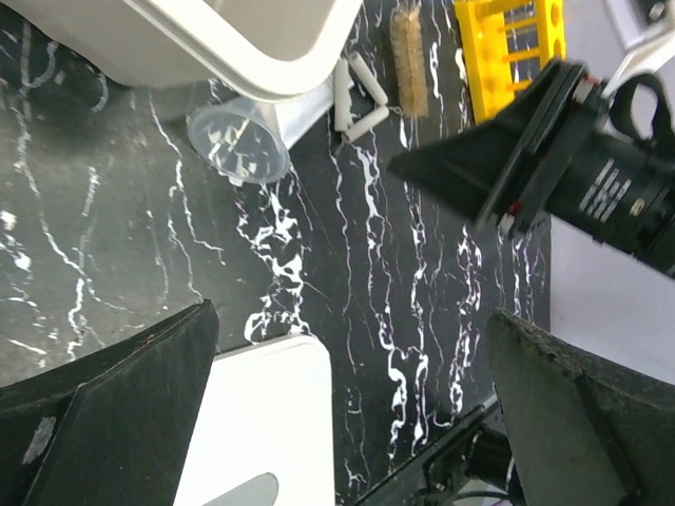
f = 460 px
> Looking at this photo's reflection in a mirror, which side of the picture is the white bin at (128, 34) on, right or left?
right
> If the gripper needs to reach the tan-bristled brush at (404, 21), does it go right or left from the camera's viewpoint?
right
